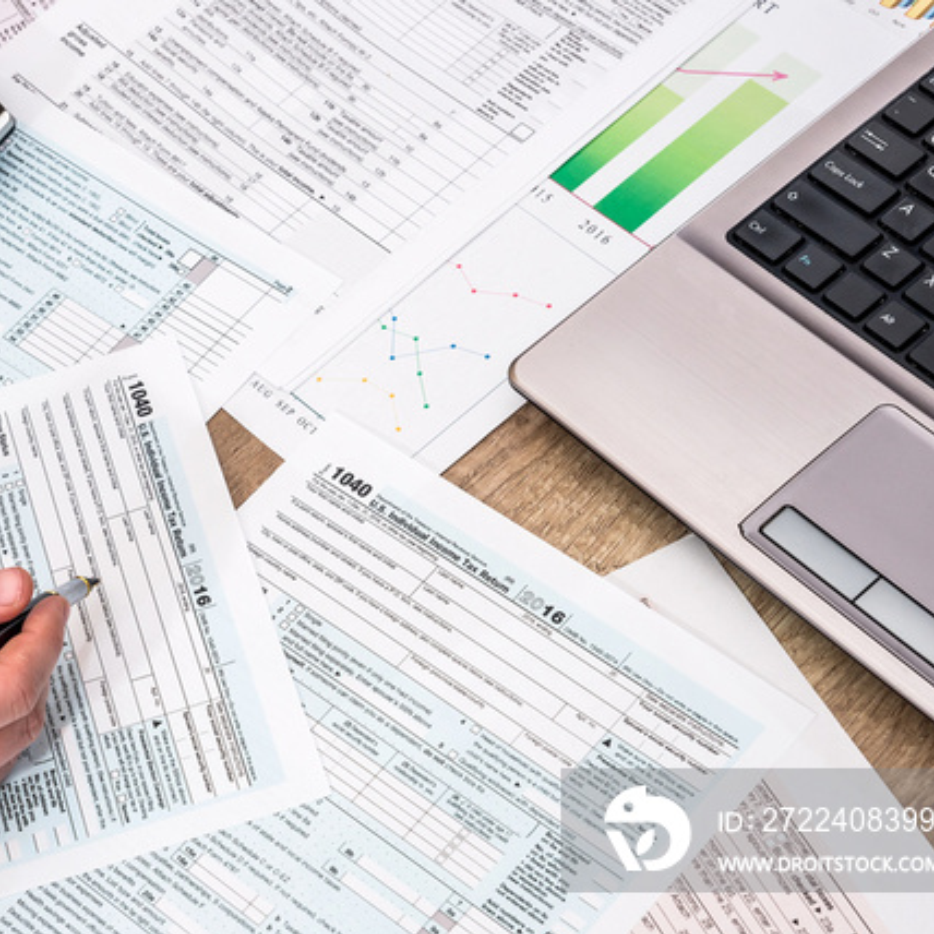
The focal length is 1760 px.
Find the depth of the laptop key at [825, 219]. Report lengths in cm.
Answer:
Around 69.5 cm.
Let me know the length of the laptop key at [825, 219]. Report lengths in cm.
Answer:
Approximately 4.2 cm.
